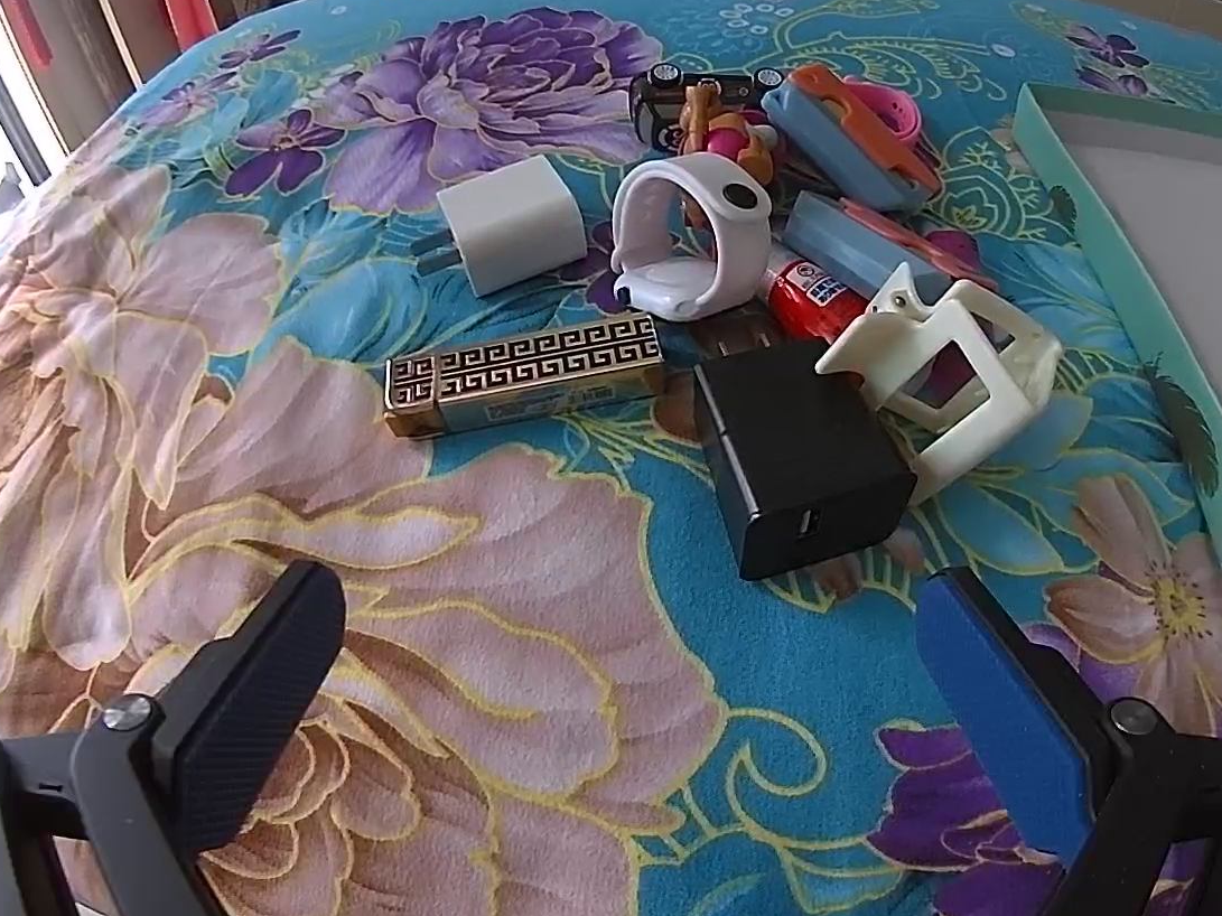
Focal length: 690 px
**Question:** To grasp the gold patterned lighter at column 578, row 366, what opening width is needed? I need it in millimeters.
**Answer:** 23 millimeters

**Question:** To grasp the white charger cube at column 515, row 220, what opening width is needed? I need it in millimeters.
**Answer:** 42 millimeters

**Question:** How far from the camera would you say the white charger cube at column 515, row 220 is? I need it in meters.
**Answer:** 0.22 meters

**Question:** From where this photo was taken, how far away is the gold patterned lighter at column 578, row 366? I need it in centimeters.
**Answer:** 19 centimeters

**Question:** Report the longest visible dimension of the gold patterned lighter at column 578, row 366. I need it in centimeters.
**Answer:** 8 centimeters

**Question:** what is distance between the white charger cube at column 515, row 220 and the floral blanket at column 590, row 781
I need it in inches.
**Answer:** 7 inches

